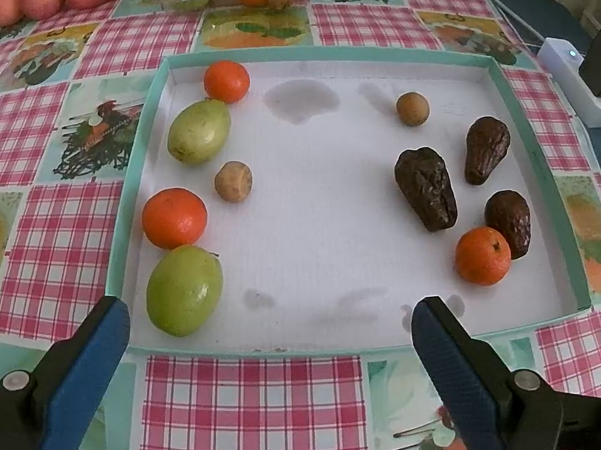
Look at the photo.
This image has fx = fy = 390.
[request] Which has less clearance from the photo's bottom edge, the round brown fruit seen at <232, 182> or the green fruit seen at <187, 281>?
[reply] the green fruit
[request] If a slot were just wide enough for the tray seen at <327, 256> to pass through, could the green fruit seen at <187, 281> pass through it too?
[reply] yes
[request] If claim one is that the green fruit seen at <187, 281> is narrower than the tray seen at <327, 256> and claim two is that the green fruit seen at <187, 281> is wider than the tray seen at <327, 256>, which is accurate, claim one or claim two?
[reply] claim one
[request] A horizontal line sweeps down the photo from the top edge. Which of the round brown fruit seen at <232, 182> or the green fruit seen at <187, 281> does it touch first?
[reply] the round brown fruit
